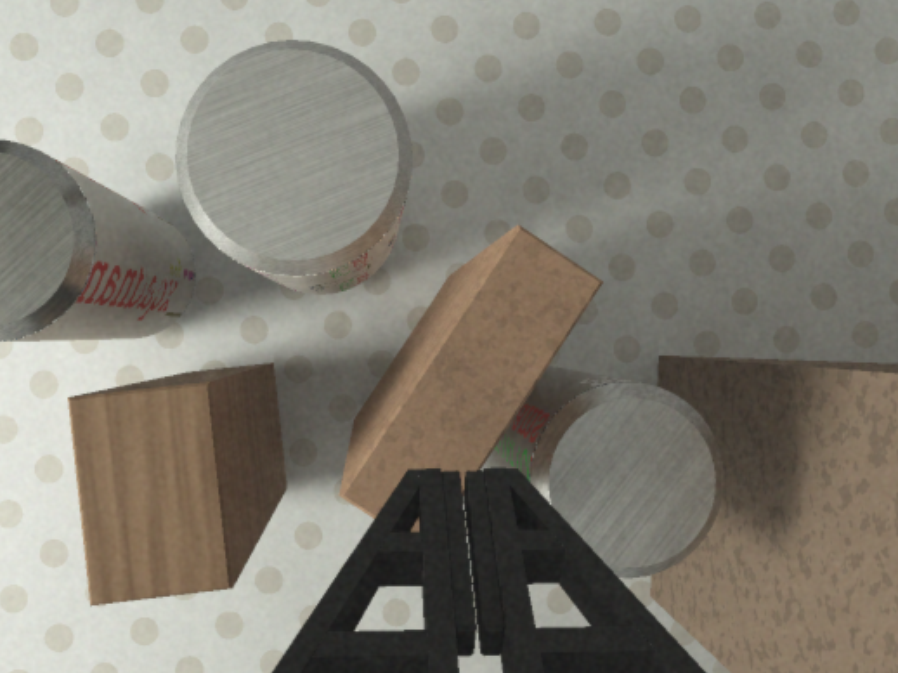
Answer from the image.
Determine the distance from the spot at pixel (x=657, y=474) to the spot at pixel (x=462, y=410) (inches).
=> 2.7 inches
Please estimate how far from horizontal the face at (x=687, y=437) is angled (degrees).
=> 0°
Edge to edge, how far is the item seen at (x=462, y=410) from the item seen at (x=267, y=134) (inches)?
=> 1.0 inches
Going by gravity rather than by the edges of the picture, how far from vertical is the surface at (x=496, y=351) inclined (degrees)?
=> 90°
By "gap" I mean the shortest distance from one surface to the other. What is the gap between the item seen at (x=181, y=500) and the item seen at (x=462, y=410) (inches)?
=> 1.2 inches
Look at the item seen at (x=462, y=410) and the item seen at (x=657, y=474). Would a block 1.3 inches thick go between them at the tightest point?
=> No
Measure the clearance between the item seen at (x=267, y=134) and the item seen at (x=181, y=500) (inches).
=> 1.2 inches
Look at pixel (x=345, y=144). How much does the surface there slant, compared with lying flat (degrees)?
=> 0°
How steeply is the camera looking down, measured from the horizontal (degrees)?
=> 85°
